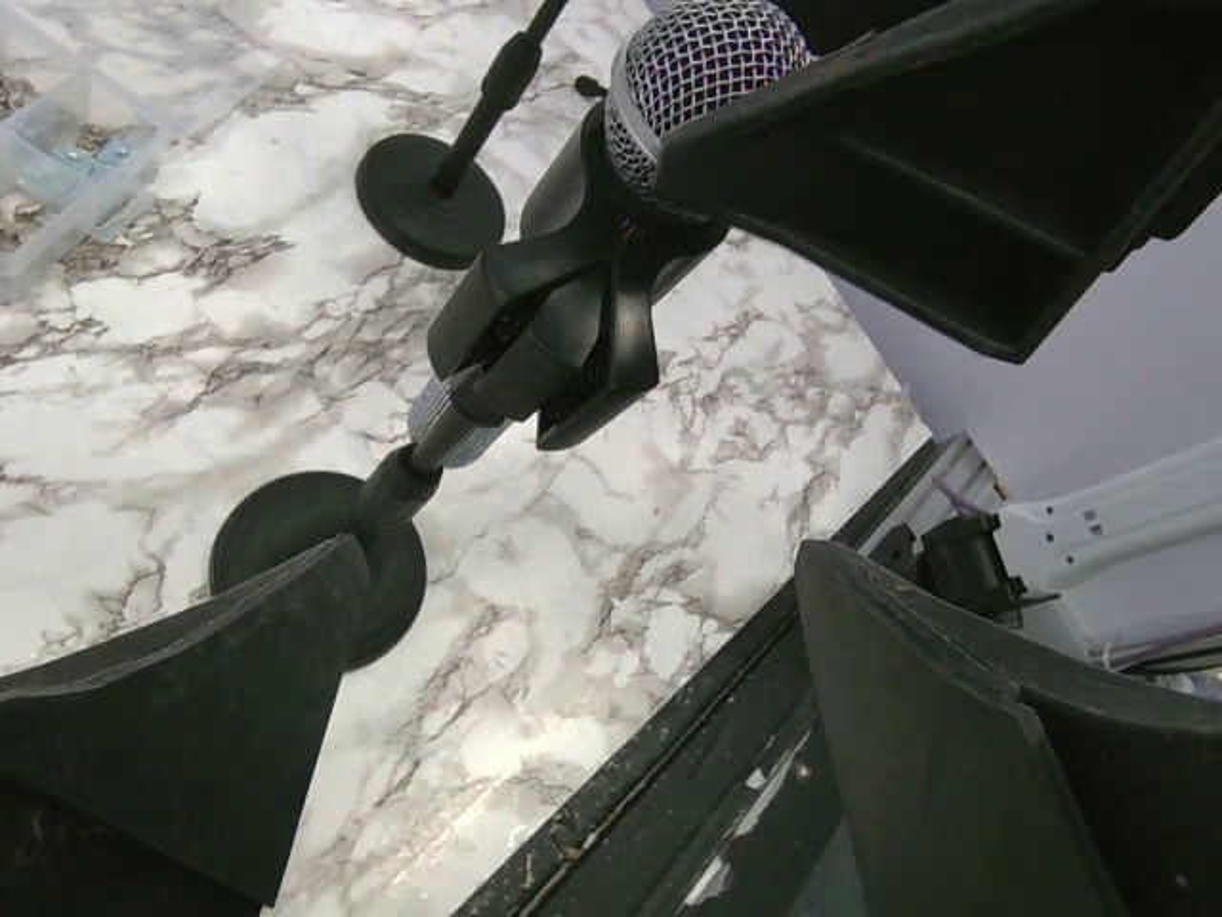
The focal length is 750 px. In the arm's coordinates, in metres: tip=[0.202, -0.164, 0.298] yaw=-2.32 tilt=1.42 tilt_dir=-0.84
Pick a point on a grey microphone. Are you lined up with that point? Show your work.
Grey microphone: pixel (707, 52)
Where the gripper would land if it went straight down: (284, 753)
Offset right in the picture ≈ -0.001 m
Offset up in the picture ≈ 0.103 m
Picture right, in the arm's axes = (cos(yaw), sin(yaw)) = (cos(-2.32), sin(-2.32)) = (-0.681, -0.732)
Picture up, in the arm's axes = (-sin(yaw), cos(yaw)) = (0.732, -0.681)
Move = offset right · picture right + offset up · picture up = -0.001 · (-0.681, -0.732) + 0.103 · (0.732, -0.681) = (0.076, -0.069) m
Target = tip + move = (0.202, -0.164) + (0.076, -0.069) = (0.278, -0.233) m
Length of the move = √(0.076² + (-0.069)²) = 0.103 m
Lined up (within 0.02 m)? 0.103 ≥ 0.02, so no
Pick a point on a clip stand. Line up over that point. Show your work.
Clip stand: pixel (426, 195)
Where the gripper would land if it went straight down: (284, 753)
Offset right in the picture ≈ 0.012 m
Offset up in the picture ≈ 0.368 m
Picture right, in the arm's axes = (cos(yaw), sin(yaw)) = (cos(-2.32), sin(-2.32)) = (-0.681, -0.732)
Picture up, in the arm's axes = (-sin(yaw), cos(yaw)) = (0.732, -0.681)
Move = offset right · picture right + offset up · picture up = 0.012 · (-0.681, -0.732) + 0.368 · (0.732, -0.681) = (0.261, -0.259) m
Target = tip + move = (0.202, -0.164) + (0.261, -0.259) = (0.463, -0.423) m
Length of the move = √(0.261² + (-0.259)²) = 0.368 m
Already lined up (within 0.02 m)? 0.368 ≥ 0.02, so no
